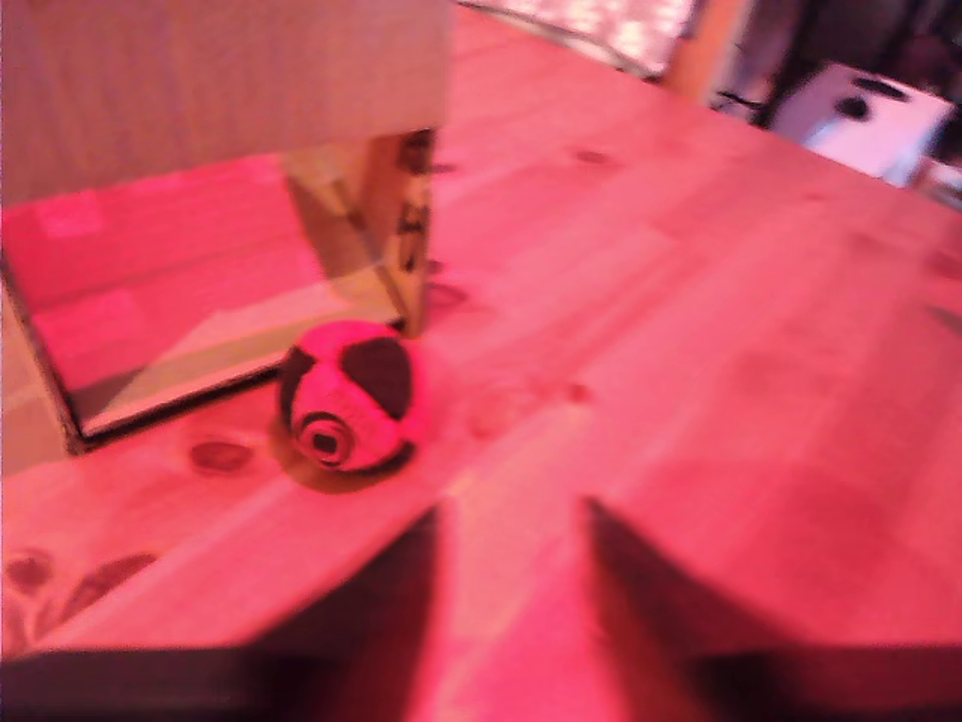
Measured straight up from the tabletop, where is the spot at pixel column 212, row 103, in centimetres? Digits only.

12.2

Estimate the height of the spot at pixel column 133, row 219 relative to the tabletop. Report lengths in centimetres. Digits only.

3.9

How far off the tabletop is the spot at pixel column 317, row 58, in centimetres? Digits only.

13.0

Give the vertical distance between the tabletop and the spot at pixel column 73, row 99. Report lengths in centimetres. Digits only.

12.9

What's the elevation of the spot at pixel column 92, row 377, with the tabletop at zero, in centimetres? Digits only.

1.8

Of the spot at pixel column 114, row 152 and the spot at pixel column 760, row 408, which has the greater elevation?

spot at pixel column 114, row 152

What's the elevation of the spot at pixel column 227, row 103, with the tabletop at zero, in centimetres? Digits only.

12.1

